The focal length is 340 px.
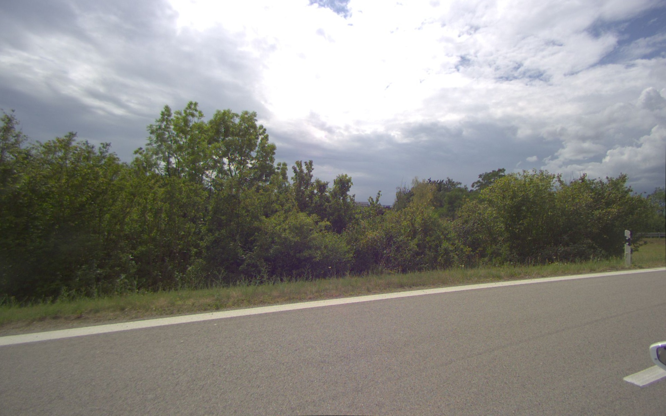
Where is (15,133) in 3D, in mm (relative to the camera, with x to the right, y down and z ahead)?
(-8367, -1930, 8922)

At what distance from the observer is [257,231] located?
13.2m

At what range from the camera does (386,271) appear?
14.0 metres

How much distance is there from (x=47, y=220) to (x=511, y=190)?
18045 mm

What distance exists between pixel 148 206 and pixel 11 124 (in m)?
3.79

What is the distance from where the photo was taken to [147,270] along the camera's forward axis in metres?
9.96

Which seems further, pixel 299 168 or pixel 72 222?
pixel 299 168

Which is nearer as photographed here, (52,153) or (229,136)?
(52,153)

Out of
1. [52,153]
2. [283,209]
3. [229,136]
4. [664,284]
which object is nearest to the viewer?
[664,284]

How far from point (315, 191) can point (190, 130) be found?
22.2 feet

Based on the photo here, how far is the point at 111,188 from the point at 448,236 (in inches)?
530

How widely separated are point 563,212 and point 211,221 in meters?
16.9

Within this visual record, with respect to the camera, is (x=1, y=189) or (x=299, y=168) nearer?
(x=1, y=189)

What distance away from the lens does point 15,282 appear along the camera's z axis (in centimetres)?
813

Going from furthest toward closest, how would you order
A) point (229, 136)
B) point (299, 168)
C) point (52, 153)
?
point (299, 168) → point (229, 136) → point (52, 153)

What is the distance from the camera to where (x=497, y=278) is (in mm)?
7740

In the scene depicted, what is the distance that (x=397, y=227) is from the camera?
52.8ft

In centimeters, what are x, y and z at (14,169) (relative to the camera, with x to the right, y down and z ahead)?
(-814, -99, 866)

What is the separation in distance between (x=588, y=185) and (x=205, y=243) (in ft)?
64.7

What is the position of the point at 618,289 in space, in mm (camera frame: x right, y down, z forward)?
(5693, 1530, 6869)

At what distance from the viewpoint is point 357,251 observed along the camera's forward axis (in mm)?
13525

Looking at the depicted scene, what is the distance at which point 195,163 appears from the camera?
49.2ft

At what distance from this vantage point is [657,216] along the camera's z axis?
4872cm
